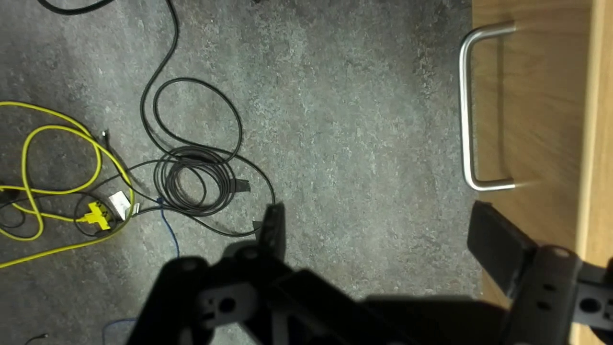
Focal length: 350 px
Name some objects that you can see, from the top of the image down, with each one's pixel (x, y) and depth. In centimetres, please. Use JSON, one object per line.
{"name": "wooden drawer", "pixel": [542, 97], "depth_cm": 19.0}
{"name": "coiled black cable", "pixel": [198, 158], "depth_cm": 111.7}

